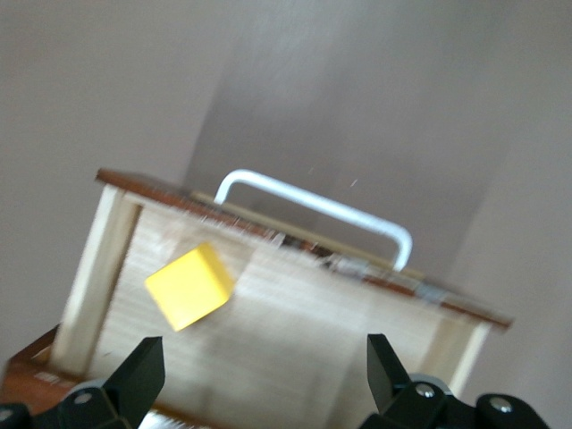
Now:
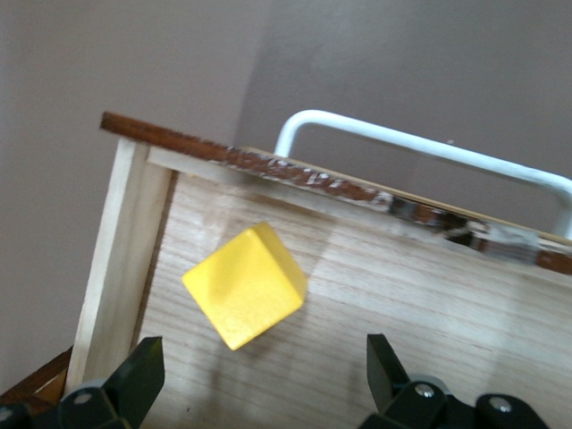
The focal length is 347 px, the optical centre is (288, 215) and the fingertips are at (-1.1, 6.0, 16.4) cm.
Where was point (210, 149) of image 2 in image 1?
[172, 199]
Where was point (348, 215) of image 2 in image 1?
[261, 244]
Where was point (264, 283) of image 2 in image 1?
[202, 286]
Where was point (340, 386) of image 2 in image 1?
[255, 359]
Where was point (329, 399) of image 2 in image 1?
[246, 367]
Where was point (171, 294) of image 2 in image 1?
[134, 289]
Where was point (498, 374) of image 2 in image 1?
[361, 348]
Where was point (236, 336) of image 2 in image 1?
[180, 322]
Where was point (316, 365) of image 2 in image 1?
[239, 343]
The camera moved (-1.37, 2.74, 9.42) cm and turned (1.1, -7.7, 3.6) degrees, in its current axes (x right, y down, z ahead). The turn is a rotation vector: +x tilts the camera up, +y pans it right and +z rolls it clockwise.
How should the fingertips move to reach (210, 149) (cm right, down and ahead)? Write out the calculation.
In image 1: (172, 199)
Lens distortion: small
Corrected for the turn = (172, 199) rotated by (-1.1, 7.7, -3.6) degrees = (221, 212)
Parallax in y = 212 - 149 = 63 px
Pixels from centre = 212 - 215 = -3 px
Depth = (focal length × move down - pixels from centre × move ahead) / parallax = (347 × 2.74 - (-3) × 9.42) / 63 = (950.78 - (-28.26)) / 63 = 979.04 / 63 = 15.5 cm
Right of the camera = (x - centre x) × depth / focal length = (210 - 288) × 15.5 / 347 = -3.5 cm
Down from the camera = (y - centre y) × depth / focal length = (149 - 215) × 15.5 / 347 = -2.9 cm
From the fingertips = (right, down, depth) - fingertips = (-3.5, -2.9, 15.5) - (-1.1, 6.0, 16.4) = (-2.4, -8.9, -0.9) cm
Would closing now pinch that exact spot? no
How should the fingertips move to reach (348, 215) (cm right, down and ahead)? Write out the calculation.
In image 1: (261, 244)
Lens distortion: small
Corrected for the turn = (261, 244) rotated by (-1.1, 7.7, -3.6) degrees = (310, 251)
Parallax in x = 310 - 348 = -38 px
Pixels from centre = 310 - 288 = 22 px
Depth = (focal length × move right - pixels from centre × move ahead) / parallax = (347 × (-1.37) - 22 × 9.42) / (-38) = (-475.39 - 207.24) / (-38) = -682.63 / (-38) = 18.0 cm
Right of the camera = (x - centre x) × depth / focal length = (348 - 288) × 18.0 / 347 = 3.1 cm
Down from the camera = (y - centre y) × depth / focal length = (215 - 215) × 18.0 / 347 = 0.0 cm
From the fingertips = (right, down, depth) - fingertips = (3.1, 0.0, 18.0) - (-1.1, 6.0, 16.4) = (4.2, -6.0, 1.6) cm
Would closing now pinch that exact spot? no
